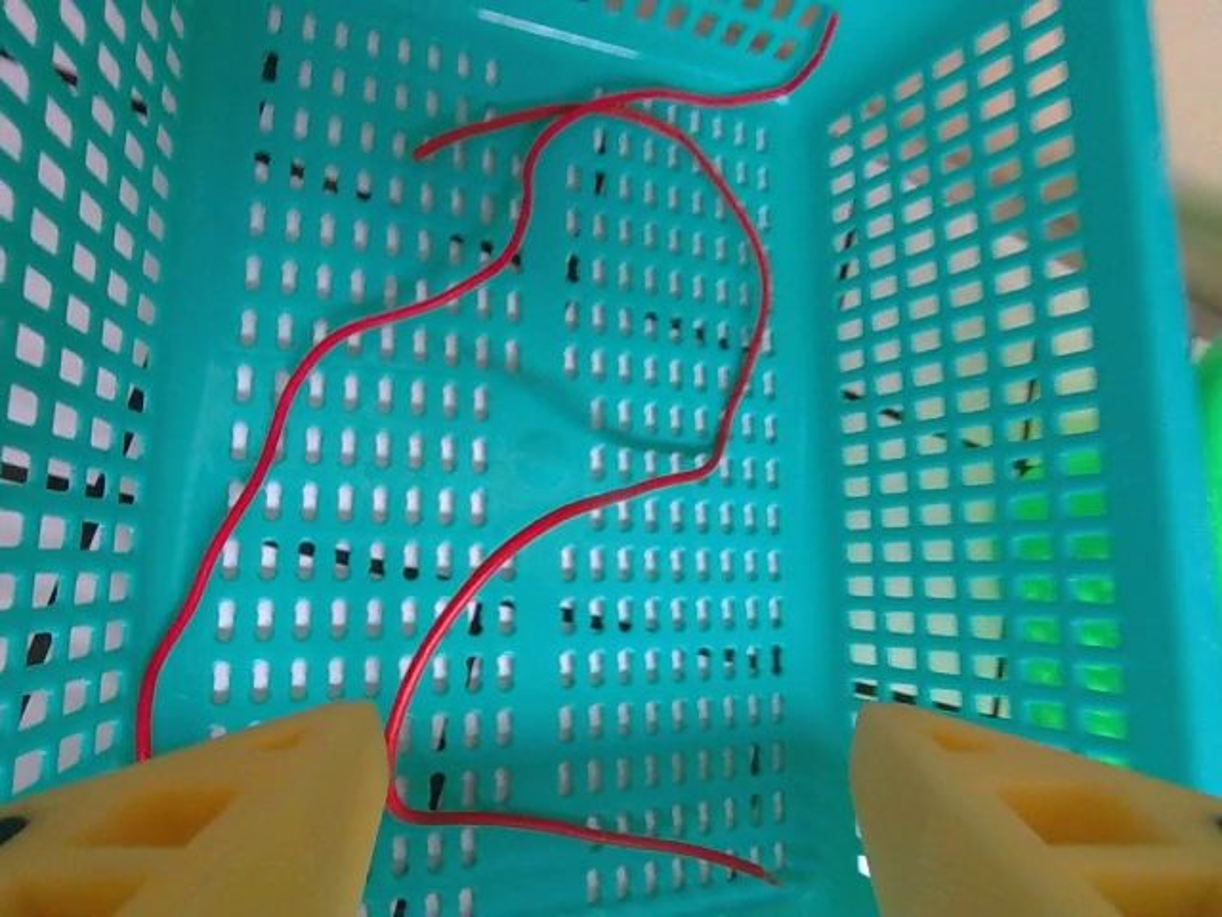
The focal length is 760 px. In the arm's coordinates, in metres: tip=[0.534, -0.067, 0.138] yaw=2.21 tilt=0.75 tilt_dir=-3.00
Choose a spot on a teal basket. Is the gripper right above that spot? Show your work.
Teal basket: at (948, 520)
Going straight down, the gripper lands at: (432, 665)
Gap right in the picture ~ 0.139 m
Gap up in the picture ~ 0.040 m
Picture right, in the arm's axes = (cos(yaw), sin(yaw)) = (cos(2.21), sin(2.21)) = (-0.597, 0.803)
Picture up, in the arm's axes = (-sin(yaw), cos(yaw)) = (-0.803, -0.597)
Move = gap right * picture right + gap up * picture up = 0.139 * (-0.597, 0.803) + 0.040 * (-0.803, -0.597) = (-0.115, 0.088) m
Goal = tip + move = (0.534, -0.067) + (-0.115, 0.088) = (0.419, 0.021) m
Length of the move = sqrt((-0.115)**2 + 0.088**2) = 0.145 m
Lined up (within 0.02 m)? 0.145 >= 0.02, so no
